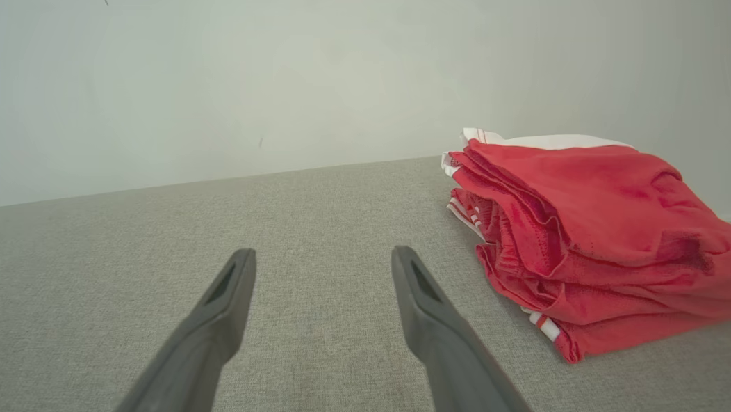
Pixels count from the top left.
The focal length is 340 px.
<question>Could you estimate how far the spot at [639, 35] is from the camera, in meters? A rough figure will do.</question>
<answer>0.60 meters</answer>
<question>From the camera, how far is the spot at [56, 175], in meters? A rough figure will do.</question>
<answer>0.62 meters</answer>
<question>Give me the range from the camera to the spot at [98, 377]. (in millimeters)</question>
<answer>192 millimeters</answer>
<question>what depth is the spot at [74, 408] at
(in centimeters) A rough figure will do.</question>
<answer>18 centimeters</answer>
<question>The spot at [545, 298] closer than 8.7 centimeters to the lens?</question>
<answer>No</answer>
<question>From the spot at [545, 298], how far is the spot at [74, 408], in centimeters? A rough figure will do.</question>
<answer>29 centimeters</answer>
